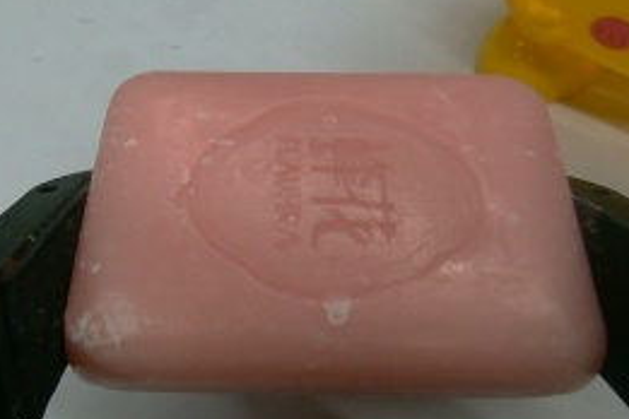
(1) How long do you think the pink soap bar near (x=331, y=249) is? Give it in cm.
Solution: about 7.1 centimetres
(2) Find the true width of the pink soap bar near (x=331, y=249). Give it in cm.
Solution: about 4.8 centimetres
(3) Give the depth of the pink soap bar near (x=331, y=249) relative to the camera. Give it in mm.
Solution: about 72 millimetres
